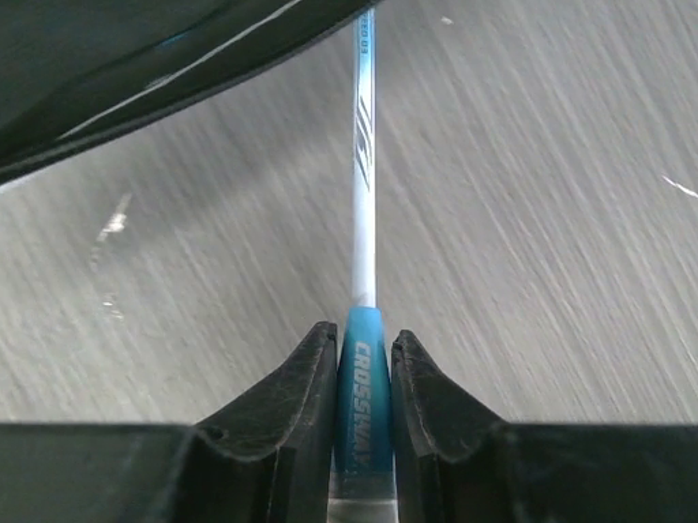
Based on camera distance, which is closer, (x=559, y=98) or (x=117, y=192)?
(x=117, y=192)

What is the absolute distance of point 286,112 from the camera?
0.829 feet

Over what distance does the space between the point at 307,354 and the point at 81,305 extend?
0.502 feet

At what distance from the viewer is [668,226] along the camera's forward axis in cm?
28.4

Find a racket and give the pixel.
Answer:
(363, 181)

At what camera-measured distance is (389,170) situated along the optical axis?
0.258m

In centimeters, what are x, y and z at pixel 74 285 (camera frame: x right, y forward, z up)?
(-11.6, 23.0, -1.0)

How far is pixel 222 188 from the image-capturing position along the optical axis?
0.801ft

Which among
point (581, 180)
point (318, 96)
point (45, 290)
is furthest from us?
point (581, 180)

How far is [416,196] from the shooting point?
26.0 cm

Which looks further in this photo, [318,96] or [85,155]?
[318,96]

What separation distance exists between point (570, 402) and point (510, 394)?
3.4 centimetres

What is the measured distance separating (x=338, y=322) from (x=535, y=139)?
13.9 cm

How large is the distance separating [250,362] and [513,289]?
0.435 feet

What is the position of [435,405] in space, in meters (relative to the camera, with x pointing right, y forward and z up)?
(0.014, 0.088, -0.024)

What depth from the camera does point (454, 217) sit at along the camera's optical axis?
26.2 cm

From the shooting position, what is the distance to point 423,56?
0.267 metres

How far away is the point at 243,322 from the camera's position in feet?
0.789
